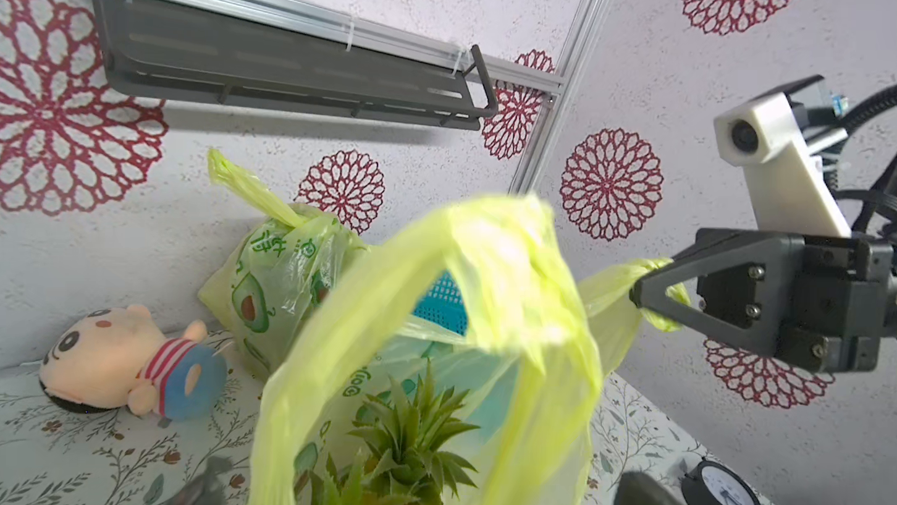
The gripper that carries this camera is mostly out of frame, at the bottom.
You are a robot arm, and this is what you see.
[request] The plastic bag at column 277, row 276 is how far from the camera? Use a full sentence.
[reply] The distance between the lens and the plastic bag at column 277, row 276 is 42.9 centimeters.
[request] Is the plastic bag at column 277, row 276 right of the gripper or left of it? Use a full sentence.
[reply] Relative to the gripper, the plastic bag at column 277, row 276 is on the left.
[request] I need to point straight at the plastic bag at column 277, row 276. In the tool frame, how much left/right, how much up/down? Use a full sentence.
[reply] To line the gripper up with the plastic bag at column 277, row 276 in its own frame, it should move 15.9 centimeters left and 12.0 centimeters down.
